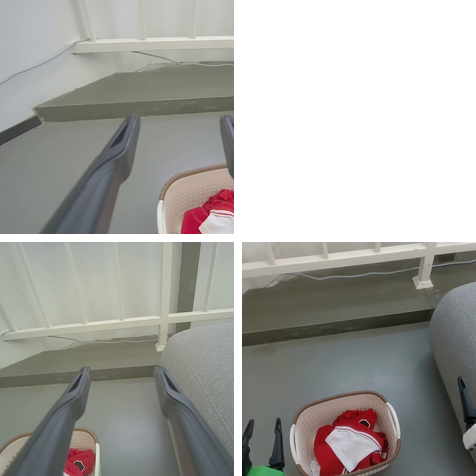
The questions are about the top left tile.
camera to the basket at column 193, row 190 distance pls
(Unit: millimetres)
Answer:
463 millimetres
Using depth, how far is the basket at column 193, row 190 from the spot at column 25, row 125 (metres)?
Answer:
0.672 metres
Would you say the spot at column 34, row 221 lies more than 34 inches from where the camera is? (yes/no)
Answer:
No
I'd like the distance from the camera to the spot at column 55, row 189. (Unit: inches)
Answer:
25.8 inches
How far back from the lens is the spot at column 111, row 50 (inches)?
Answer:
31.9 inches
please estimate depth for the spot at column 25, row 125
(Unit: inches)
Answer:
34.3 inches
